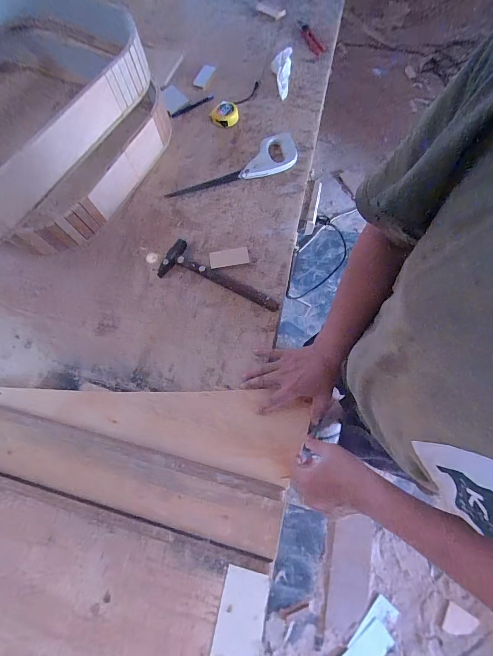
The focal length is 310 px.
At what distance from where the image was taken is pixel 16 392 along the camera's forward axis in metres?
0.627

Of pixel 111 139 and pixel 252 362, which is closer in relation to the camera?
pixel 252 362

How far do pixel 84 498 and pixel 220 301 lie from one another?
433 millimetres

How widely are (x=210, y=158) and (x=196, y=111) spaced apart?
12.6 centimetres

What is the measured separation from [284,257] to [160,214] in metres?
0.319

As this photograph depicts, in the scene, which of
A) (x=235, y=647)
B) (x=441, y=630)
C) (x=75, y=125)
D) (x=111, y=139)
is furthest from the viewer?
(x=441, y=630)

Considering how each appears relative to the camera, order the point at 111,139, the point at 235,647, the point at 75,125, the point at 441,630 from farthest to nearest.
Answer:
the point at 441,630, the point at 111,139, the point at 75,125, the point at 235,647

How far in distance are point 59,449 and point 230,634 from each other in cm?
41.3

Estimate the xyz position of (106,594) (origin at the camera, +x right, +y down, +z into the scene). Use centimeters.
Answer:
(-22.8, 43.3, 53.9)

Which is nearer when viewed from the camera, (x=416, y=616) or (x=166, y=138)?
(x=166, y=138)

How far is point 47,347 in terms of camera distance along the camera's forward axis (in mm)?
669

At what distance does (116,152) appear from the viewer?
764mm

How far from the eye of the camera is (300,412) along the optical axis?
57.6 cm

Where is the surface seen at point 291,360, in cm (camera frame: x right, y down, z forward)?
(8.1, 5.6, 56.0)

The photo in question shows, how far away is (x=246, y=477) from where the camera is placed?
567mm

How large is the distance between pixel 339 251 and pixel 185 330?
1.085 meters

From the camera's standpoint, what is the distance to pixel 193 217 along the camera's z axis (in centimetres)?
73.3

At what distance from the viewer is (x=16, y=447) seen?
0.589 m

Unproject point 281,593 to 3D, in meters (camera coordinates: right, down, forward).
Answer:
(0.127, 0.936, 1.163)

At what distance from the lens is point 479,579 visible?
0.351 meters

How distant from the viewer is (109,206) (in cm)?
71.7

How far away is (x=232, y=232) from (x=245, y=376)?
34.0 centimetres
